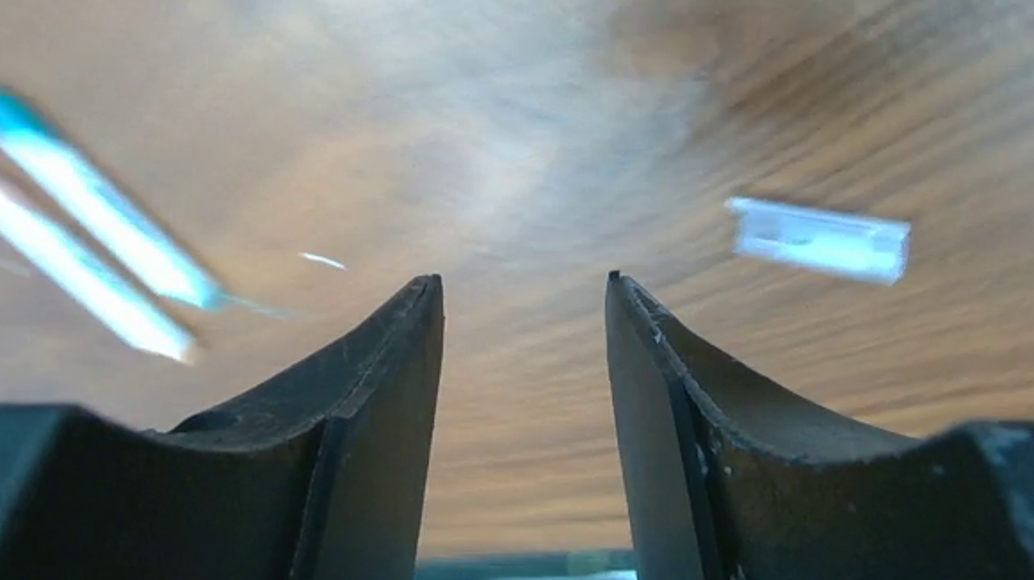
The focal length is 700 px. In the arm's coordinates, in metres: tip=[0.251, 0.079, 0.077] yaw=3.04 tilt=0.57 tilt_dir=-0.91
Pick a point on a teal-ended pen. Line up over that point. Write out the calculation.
Teal-ended pen: at (18, 128)
Spot straight below the gripper: (616, 171)
Gap right in the picture ≈ -0.273 m
Gap up in the picture ≈ -0.026 m (measured parallel to the ground, though from here the point appears above the landing spot)
Picture right, in the arm's axes = (cos(yaw), sin(yaw)) = (cos(3.04), sin(3.04)) = (-0.995, 0.101)
Picture up, in the arm's axes = (-sin(yaw), cos(yaw)) = (-0.101, -0.995)
Move = gap right × picture right + gap up × picture up = -0.273 × (-0.995, 0.101) + (-0.026) × (-0.101, -0.995) = (0.274, -0.002) m
New position = tip + move = (0.251, 0.079) + (0.274, -0.002) = (0.525, 0.077) m
Length of the move = √(0.274² + (-0.002)²) = 0.274 m
Lined up to begin with (within 0.02 m)? 0.274 ≥ 0.02, so no
